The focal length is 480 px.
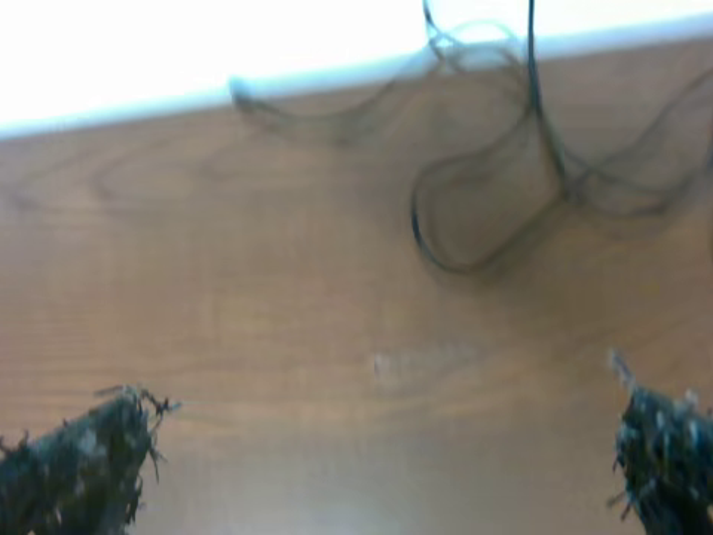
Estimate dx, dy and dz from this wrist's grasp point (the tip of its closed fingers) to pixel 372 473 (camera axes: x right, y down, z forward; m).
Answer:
(0.009, 0.115, 0.255)

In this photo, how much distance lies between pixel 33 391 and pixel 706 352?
0.54 m

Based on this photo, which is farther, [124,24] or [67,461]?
[124,24]

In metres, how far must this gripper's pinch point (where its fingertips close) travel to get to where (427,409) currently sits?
0.28

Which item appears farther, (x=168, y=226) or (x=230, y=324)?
(x=168, y=226)

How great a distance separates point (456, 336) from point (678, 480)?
1.017 feet

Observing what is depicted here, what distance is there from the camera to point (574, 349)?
36.3cm

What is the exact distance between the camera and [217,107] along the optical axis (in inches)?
19.52

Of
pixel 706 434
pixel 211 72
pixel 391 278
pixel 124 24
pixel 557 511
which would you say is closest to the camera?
pixel 706 434

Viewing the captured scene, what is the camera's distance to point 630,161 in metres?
0.41

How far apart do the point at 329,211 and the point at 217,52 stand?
0.20 m

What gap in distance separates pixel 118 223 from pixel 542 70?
1.423ft

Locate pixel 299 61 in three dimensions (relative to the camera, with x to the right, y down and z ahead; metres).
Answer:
(-0.058, -0.208, 0.487)

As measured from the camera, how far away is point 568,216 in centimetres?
40.3

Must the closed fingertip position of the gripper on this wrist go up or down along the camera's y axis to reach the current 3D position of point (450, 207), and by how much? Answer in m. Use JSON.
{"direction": "up", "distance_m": 0.087}

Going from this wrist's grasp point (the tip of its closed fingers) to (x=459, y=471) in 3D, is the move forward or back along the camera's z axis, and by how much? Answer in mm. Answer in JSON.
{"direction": "forward", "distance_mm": 248}

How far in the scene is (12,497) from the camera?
0.07 meters

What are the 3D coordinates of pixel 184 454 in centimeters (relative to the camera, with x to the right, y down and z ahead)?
(-13.1, 14.3, 37.2)

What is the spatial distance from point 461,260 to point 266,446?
0.21m

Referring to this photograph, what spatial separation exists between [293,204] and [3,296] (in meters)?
0.28

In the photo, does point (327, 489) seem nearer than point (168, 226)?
Yes

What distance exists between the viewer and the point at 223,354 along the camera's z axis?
398mm

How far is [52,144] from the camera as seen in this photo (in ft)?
1.66

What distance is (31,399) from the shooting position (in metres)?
0.41

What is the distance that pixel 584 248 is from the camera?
39.1cm

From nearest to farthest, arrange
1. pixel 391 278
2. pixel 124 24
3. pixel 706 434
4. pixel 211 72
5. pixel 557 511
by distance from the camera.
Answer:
pixel 706 434, pixel 557 511, pixel 391 278, pixel 124 24, pixel 211 72

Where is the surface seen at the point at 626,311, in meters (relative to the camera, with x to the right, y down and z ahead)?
(0.210, 0.034, 0.368)
